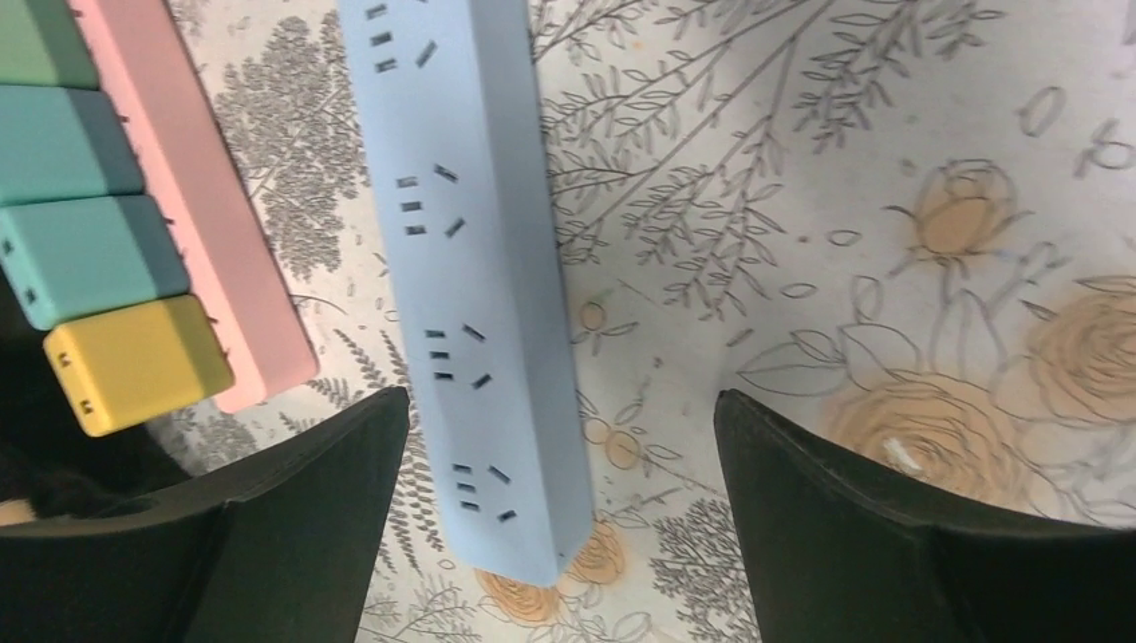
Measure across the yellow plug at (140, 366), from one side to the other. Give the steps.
Actual size: about 4.0 cm
Edges: (119, 310), (158, 414)
Size in the image = sqrt((158 - 119)^2 + (414 - 310)^2) = 111 px
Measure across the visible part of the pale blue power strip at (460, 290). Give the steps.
Actual size: about 4.7 cm
Edges: (396, 299), (560, 277)
Size in the image = sqrt((560 - 396)^2 + (299 - 277)^2) = 165 px
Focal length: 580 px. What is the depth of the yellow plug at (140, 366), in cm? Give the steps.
Depth = focal length * actual size / size in the image = 580 * 4.0 / 111 = 20.9 cm
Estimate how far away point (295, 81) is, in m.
0.206
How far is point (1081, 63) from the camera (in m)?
0.100
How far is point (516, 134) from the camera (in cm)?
14.7
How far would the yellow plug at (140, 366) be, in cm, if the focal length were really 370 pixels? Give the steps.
Depth = focal length * actual size / size in the image = 370 * 4.0 / 111 = 13.3 cm
